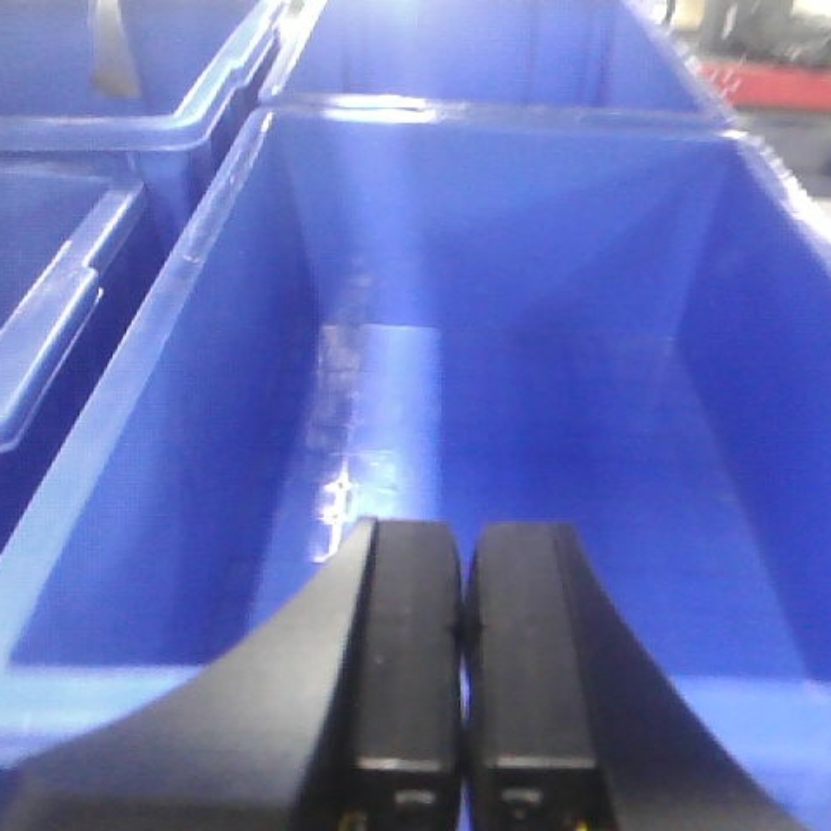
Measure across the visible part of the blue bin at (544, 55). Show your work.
Real span ~ 33.6 cm
Endpoints: (286, 43), (686, 62)
Apparent span = sqrt((686 - 286)**2 + (62 - 43)**2) = 400 px
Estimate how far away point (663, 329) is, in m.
0.665
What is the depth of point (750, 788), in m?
0.068
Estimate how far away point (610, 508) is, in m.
0.520
